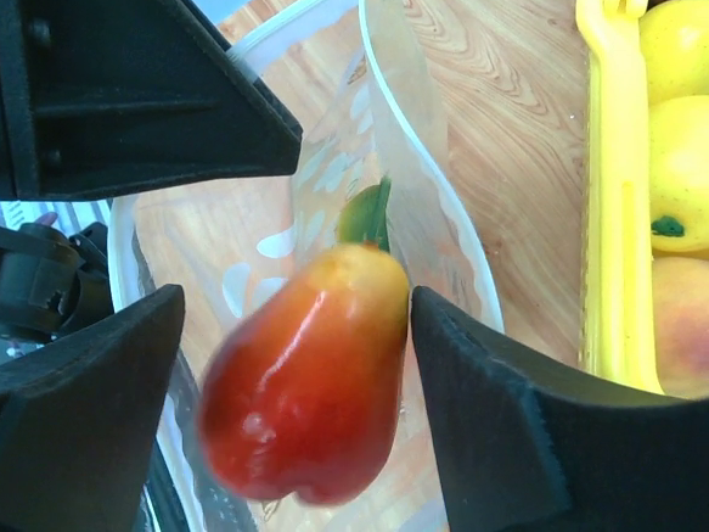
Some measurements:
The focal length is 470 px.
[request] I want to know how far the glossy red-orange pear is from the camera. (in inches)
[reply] approximately 4.8 inches
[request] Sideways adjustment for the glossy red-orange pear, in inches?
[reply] right 0.1 inches
